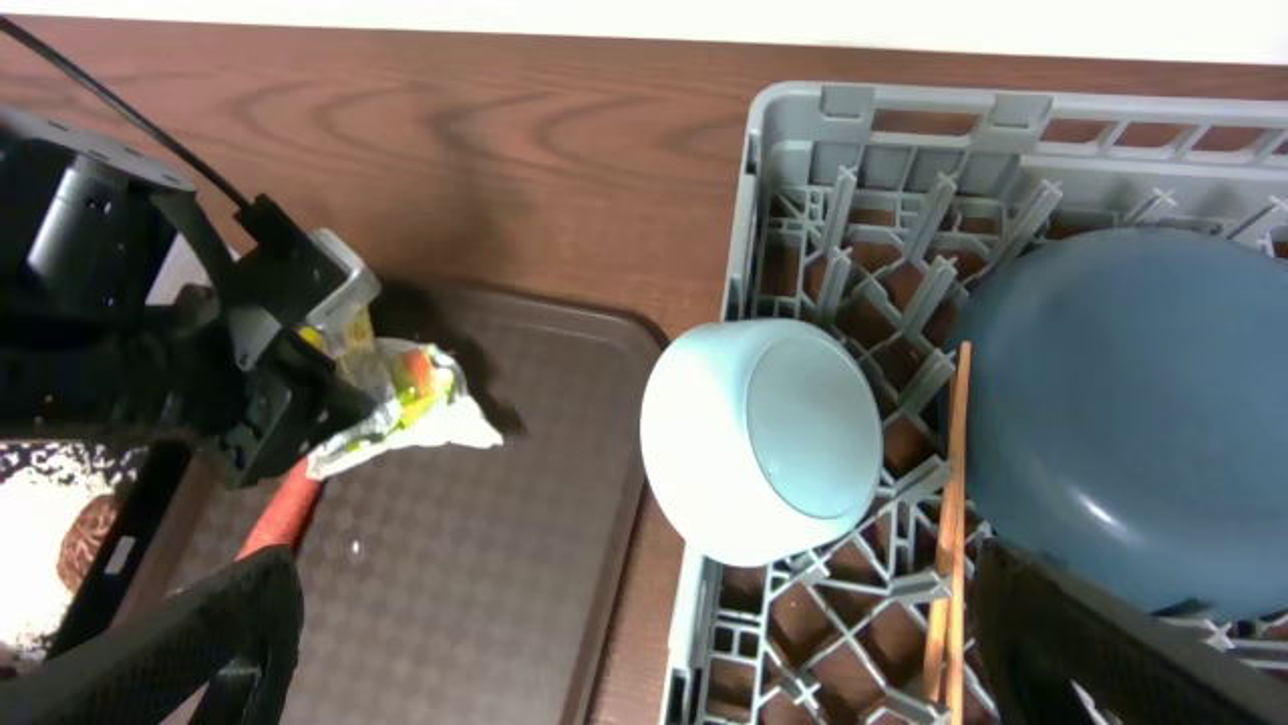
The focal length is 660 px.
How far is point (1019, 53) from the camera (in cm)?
49.2
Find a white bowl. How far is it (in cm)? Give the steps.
Pixel: (757, 419)
Edge pixels: (760, 321), (760, 564)
Apparent span = 564 - 321 = 243 px
Real span: about 10.5 cm
Distance = focal length * real span / apparent span = 660 * 10.5 / 243 = 28.5 cm
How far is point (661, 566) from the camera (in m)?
0.39
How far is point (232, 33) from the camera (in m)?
0.62
